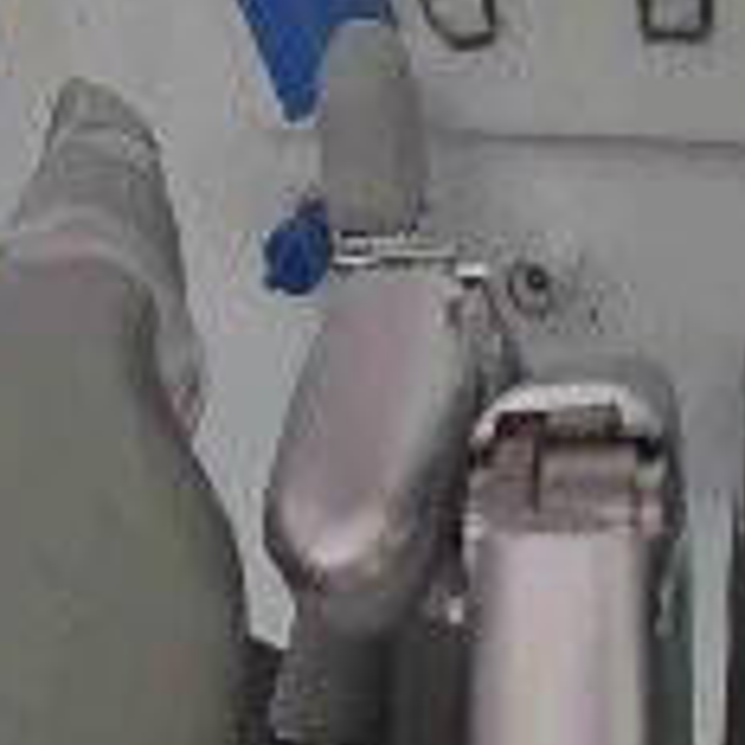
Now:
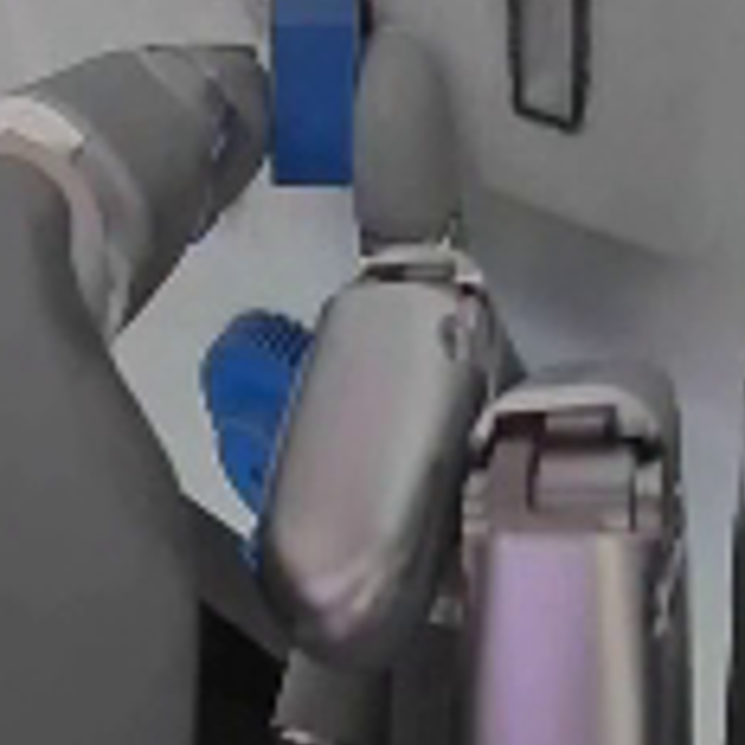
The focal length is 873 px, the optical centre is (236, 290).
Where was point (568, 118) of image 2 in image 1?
[696, 28]
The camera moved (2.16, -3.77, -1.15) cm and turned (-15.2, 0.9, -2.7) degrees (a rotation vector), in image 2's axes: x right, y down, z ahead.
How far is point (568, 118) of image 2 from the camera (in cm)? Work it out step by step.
In image 1: (696, 28)
Lens distortion: too large to triangulate
Estimated depth ≈ 11.7 cm
